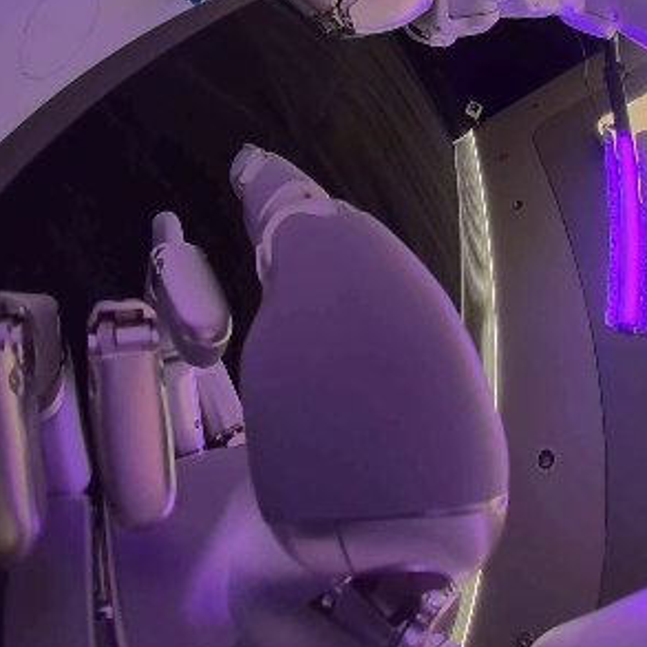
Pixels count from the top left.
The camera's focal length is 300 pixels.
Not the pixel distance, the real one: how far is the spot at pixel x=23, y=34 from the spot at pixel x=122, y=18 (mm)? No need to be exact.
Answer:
100 mm.
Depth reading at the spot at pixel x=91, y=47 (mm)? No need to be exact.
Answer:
134 mm.
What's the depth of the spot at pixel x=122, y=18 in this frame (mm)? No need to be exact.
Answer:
142 mm.
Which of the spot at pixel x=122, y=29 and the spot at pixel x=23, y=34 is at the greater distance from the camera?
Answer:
The spot at pixel x=122, y=29.
